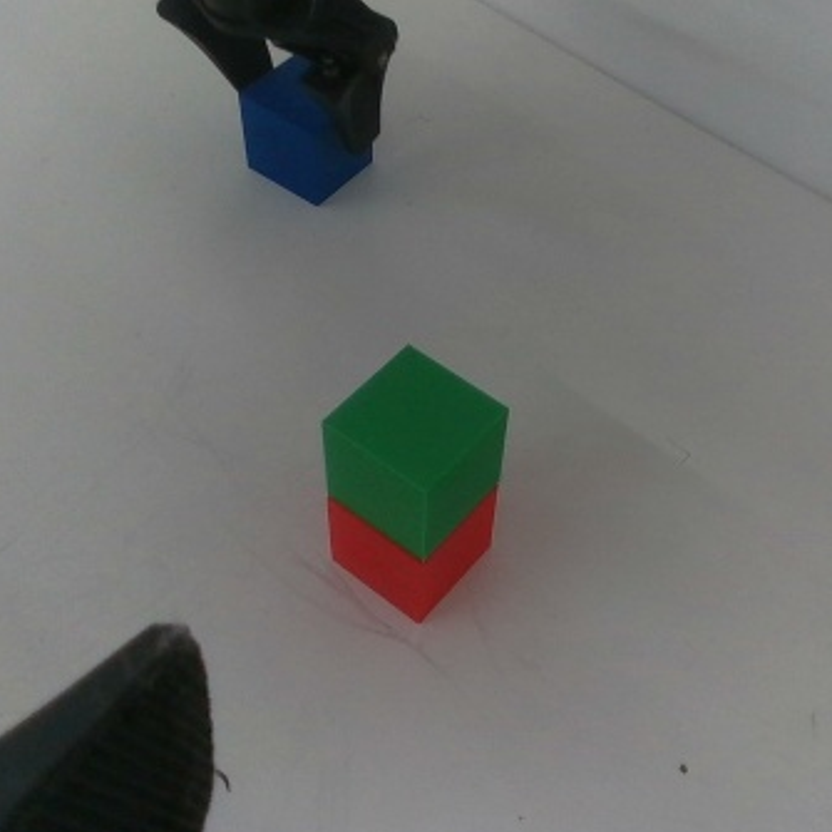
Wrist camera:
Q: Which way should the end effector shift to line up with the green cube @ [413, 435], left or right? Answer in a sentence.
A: To bring the tool in line with the green cube @ [413, 435], nudge it left.
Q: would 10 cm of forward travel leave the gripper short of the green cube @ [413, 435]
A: Yes.
